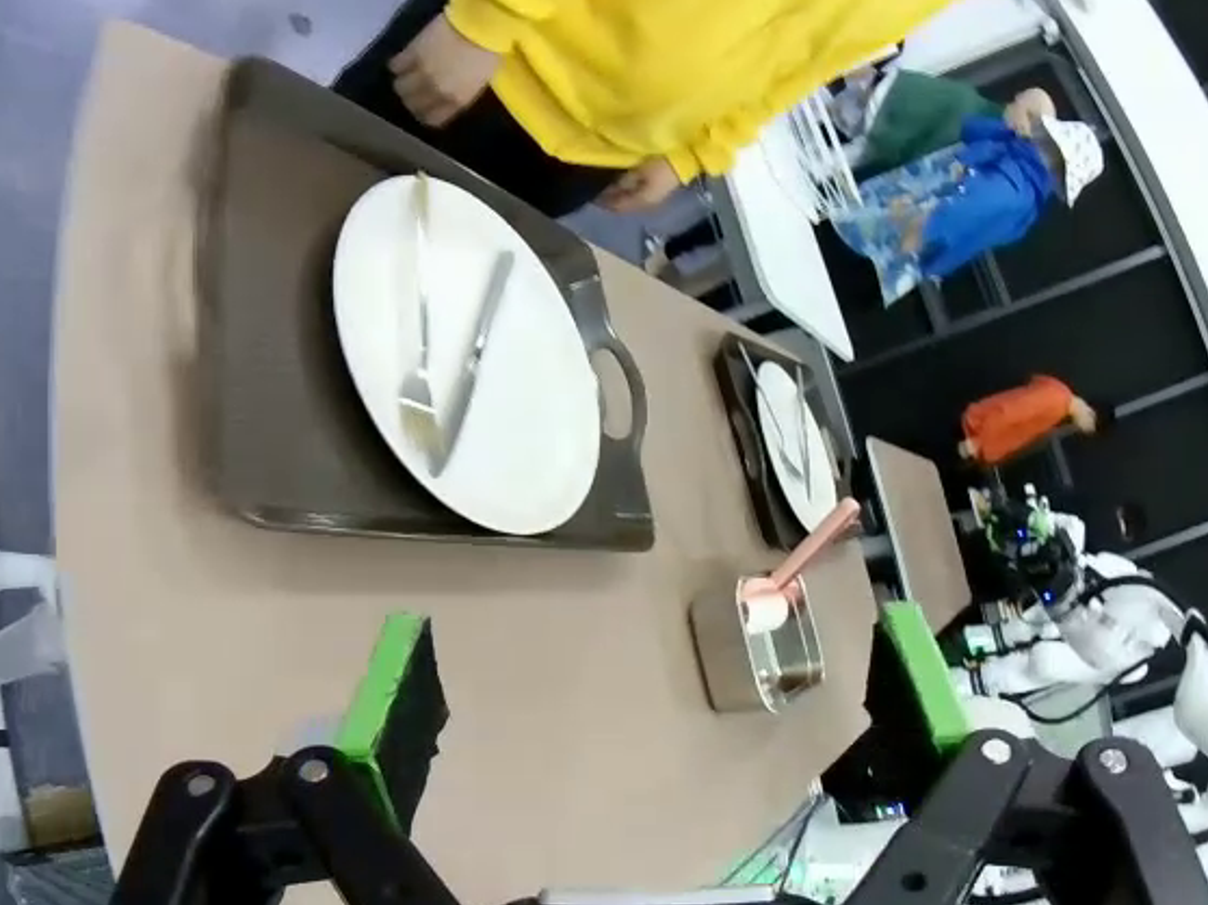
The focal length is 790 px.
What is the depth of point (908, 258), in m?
2.13
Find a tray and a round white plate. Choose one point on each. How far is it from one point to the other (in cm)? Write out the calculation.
Tray: pixel (295, 457), depth ≈ 38.0 cm
Round white plate: pixel (518, 475), depth ≈ 51.9 cm
Difference in the image plane ≈ 9.9 cm
Depth difference = 51.9 − 38.0 = 13.9 cm
Straight-line distance = √(difference in the image plane² + depth difference²) = √(9.9² + 13.9²) = 17.1 cm
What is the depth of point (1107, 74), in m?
3.60
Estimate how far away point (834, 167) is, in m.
2.09
